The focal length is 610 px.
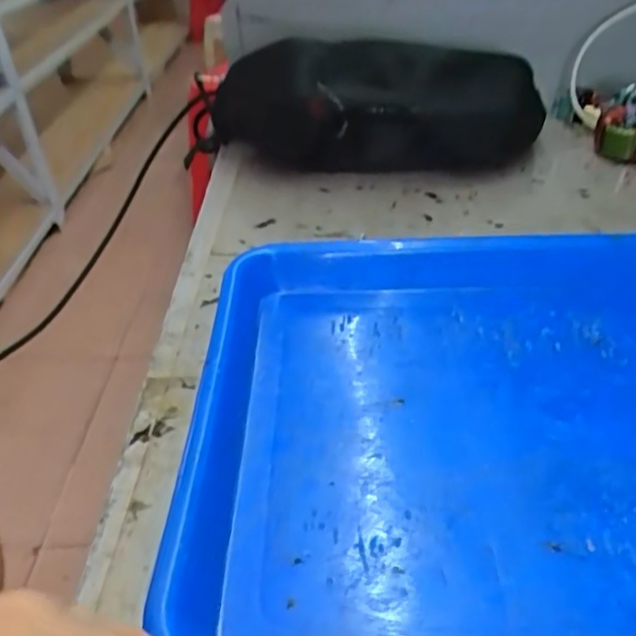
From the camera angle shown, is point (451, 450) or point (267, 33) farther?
point (267, 33)

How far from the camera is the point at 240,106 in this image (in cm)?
57.2

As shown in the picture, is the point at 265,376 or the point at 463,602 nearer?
the point at 463,602

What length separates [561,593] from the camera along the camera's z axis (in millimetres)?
221

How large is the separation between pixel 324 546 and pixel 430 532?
4.3 centimetres

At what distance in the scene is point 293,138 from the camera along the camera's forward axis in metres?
0.560

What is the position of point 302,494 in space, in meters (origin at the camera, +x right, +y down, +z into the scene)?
(-0.007, 0.075, 0.258)

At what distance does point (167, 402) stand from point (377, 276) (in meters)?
0.143

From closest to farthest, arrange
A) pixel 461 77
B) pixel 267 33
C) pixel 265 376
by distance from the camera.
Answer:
pixel 265 376 → pixel 461 77 → pixel 267 33

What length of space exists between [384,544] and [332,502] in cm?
2.8

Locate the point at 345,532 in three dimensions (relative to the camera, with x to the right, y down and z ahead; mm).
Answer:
(11, 86, 244)

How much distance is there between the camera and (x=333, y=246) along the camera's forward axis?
0.368 meters

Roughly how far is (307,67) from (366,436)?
34.7cm

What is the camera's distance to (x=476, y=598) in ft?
0.725

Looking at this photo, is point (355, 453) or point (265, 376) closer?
point (355, 453)

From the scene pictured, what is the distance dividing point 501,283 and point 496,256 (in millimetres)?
16

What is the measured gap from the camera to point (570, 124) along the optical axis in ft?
1.814

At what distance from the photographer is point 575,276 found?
351 millimetres

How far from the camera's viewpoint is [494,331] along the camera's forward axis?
0.339m

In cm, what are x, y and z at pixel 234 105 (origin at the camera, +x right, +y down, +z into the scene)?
(-7.9, -20.1, 57.7)

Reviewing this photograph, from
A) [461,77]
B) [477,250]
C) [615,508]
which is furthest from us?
[461,77]

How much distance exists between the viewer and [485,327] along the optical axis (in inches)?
13.44

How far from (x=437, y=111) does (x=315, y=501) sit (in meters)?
0.336
